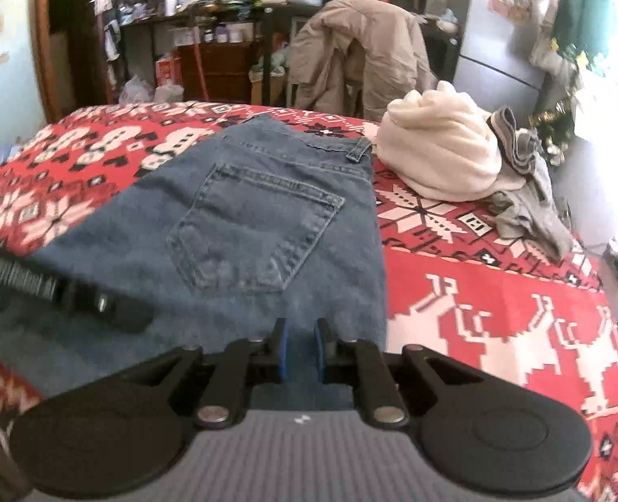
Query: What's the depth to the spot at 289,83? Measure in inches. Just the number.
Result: 67.5
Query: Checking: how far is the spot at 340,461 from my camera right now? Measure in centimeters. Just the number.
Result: 4.3
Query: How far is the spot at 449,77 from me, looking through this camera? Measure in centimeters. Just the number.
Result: 117.9
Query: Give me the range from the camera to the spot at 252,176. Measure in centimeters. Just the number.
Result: 25.9
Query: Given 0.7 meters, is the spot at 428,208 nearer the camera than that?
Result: yes
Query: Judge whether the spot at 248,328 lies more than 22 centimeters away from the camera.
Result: no
